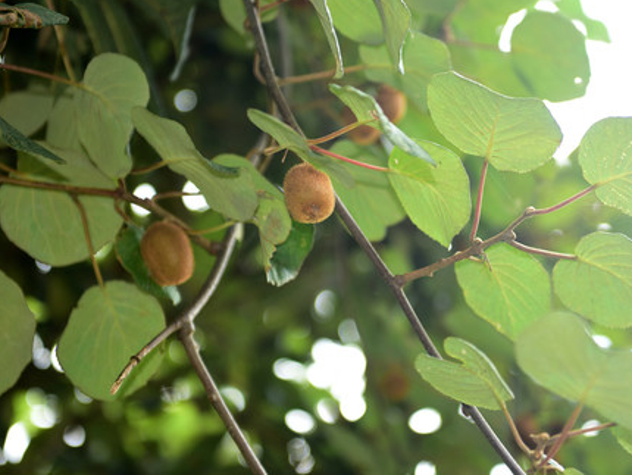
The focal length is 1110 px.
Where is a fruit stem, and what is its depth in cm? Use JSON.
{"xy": [88, 240], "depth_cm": 95.8}
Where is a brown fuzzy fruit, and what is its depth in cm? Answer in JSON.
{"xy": [168, 253], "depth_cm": 94.8}
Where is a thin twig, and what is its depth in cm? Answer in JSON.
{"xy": [496, 240], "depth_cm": 83.4}
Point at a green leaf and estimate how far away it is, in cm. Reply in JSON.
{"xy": [595, 374], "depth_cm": 72.5}
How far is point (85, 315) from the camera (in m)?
0.97
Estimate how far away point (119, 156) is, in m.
0.91
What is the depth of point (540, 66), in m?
1.15
